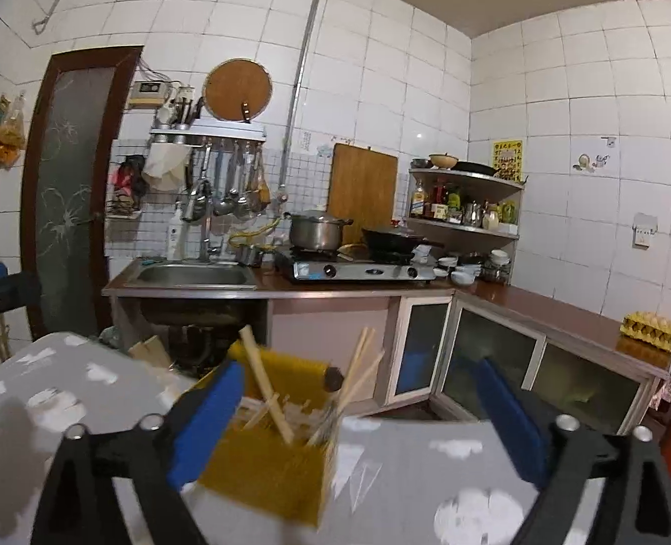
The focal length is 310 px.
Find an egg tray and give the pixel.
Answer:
(649,331)

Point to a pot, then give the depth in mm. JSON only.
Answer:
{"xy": [317, 234], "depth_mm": 1321}

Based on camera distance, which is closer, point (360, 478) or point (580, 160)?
point (360, 478)

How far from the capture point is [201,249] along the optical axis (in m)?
1.469

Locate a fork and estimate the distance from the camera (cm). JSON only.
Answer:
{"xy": [327, 423], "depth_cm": 27.3}

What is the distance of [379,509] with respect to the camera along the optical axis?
0.268 metres

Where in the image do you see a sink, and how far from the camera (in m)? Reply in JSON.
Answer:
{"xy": [192, 276], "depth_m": 1.157}

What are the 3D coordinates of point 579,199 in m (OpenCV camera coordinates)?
(1.346, -0.411, 1.282)

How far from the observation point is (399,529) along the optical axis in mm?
240

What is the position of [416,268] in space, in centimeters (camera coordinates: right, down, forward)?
(38.6, -2.2, 143.2)

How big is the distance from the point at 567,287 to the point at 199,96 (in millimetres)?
2252

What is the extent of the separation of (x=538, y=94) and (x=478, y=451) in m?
2.095

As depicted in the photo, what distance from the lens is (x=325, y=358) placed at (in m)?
1.309

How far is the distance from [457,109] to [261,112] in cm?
145.2

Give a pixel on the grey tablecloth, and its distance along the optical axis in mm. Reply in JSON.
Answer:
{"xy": [432, 508], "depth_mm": 266}

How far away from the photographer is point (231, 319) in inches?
45.02

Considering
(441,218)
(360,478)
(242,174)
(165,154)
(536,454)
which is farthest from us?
(441,218)

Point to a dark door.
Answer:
[65,194]

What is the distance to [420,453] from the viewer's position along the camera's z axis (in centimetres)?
36.1

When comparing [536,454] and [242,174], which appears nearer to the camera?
[536,454]

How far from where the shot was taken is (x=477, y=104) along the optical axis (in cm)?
192.7

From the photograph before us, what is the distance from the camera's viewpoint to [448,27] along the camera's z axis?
5.768 ft

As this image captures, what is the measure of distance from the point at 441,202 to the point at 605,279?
3.651ft
